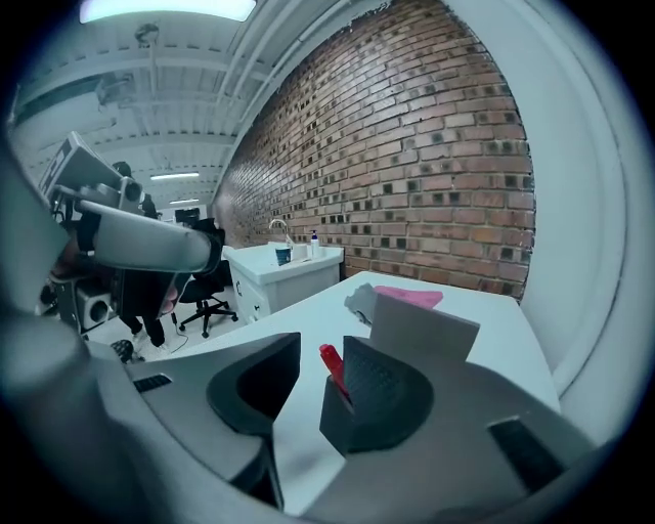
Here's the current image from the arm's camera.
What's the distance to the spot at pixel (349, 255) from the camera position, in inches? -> 34.2 in
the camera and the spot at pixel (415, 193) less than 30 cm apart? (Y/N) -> N
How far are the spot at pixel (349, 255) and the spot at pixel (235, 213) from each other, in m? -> 2.598 m
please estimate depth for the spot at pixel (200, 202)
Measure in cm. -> 426.1 cm
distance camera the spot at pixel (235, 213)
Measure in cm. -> 257.3 cm
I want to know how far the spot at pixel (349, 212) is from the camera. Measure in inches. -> 32.0 in
